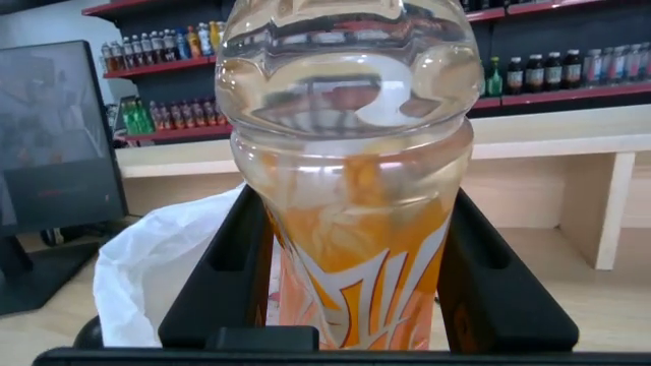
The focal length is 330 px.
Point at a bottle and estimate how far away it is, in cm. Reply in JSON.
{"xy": [514, 71], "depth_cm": 163.2}
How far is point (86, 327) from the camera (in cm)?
41.6
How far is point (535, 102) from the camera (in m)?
1.66
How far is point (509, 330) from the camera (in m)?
0.07
